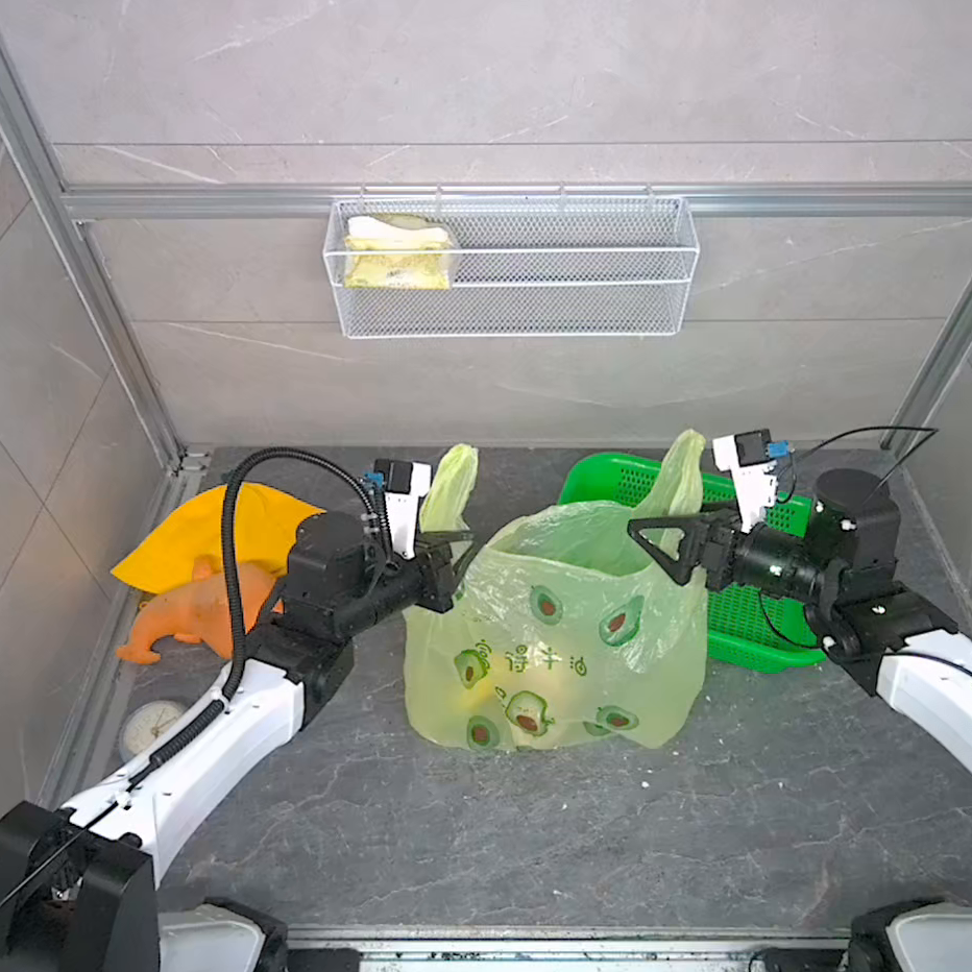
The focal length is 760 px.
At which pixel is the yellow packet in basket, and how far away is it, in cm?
(403, 260), 88.4 cm
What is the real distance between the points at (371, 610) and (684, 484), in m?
0.319
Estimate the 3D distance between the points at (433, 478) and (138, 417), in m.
0.683
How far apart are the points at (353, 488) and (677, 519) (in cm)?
29.8
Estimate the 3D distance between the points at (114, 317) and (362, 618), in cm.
65.3
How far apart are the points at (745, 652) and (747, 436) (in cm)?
30.9
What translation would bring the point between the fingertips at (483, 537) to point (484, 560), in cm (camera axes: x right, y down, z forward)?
0.1, 2.4, -0.8
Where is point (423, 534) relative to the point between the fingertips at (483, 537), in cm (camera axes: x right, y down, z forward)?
-5.7, -0.5, -5.5
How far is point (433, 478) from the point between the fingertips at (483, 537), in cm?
10.4
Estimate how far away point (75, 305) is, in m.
1.013
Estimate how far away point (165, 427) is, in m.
1.217
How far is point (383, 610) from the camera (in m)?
0.693
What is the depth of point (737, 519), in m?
0.693
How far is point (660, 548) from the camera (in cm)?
72.6
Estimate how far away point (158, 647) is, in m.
0.999
